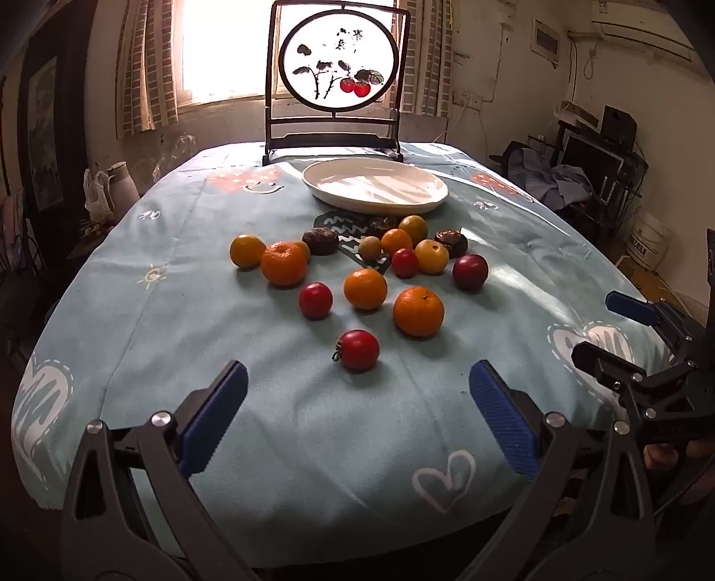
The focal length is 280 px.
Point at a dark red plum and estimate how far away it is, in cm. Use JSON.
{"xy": [469, 272], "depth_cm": 27.4}
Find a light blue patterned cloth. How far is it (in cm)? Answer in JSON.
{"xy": [313, 447], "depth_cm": 14.3}
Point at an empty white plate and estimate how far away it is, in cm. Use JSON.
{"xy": [339, 196], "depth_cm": 36.7}
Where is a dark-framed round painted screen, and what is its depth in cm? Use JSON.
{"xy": [338, 62], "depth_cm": 53.0}
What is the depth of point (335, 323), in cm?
24.0
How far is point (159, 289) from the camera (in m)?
0.247
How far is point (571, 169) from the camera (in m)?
1.055
